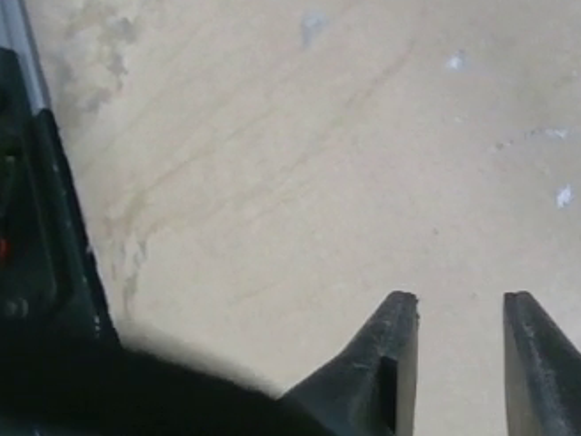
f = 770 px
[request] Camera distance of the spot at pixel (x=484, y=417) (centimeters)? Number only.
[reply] 24.5
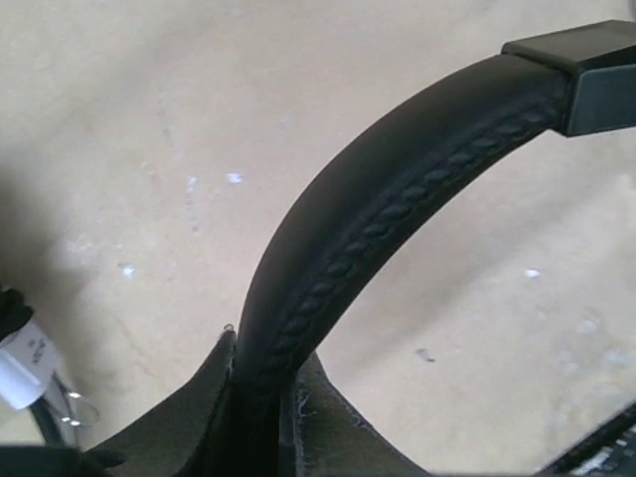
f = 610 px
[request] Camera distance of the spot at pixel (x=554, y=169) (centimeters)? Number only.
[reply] 32.4
